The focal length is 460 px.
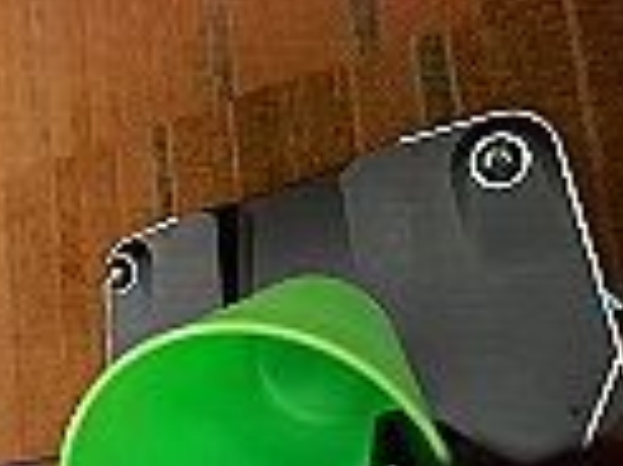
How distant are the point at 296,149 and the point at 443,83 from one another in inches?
11.42

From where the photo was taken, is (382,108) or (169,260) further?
(382,108)

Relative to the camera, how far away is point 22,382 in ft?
4.217

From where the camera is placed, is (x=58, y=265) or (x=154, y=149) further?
(x=58, y=265)

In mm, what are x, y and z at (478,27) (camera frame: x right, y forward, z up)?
(262, 699, 323)

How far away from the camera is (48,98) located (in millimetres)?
1255

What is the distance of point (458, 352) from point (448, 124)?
41.8 centimetres

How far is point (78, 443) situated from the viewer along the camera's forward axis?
14.0 cm

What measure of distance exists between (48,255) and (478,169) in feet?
3.857

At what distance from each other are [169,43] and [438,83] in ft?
2.065

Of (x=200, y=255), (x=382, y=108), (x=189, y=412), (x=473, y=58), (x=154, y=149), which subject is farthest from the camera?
(x=154, y=149)

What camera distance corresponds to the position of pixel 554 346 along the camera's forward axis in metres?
0.387

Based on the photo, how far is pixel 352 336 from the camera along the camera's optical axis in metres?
0.136

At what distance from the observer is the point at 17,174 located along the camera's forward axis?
4.320ft

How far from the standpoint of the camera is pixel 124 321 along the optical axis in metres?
0.681

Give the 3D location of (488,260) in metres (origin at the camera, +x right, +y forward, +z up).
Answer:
(0.167, 0.420, -0.026)

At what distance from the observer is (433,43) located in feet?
2.413
